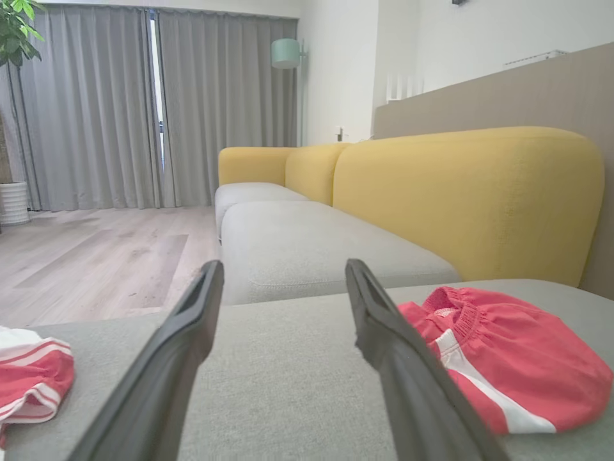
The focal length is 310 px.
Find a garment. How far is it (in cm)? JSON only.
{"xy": [531, 376], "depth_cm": 26.0}
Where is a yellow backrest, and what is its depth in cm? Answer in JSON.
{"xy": [485, 194], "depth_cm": 74.8}
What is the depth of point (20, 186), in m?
2.621
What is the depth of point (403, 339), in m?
0.073
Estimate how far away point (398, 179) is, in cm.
111.2
